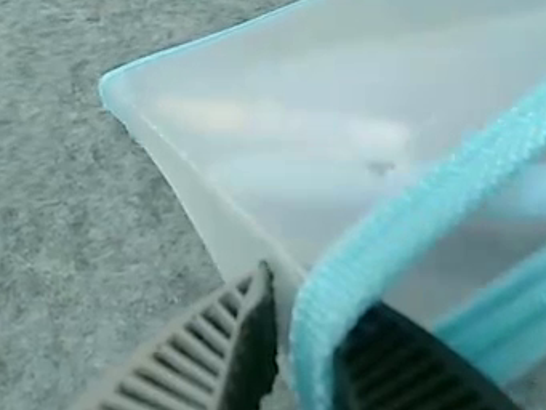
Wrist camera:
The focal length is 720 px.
Tell me the distance between the camera and pixel (397, 66). 0.248m.
Who's farther from the camera here, pixel (473, 396) or pixel (37, 261)? Pixel (37, 261).
Give me the range from the camera to pixel (61, 250). 0.243m.
From the camera, how far is pixel (330, 124)? 0.228m.
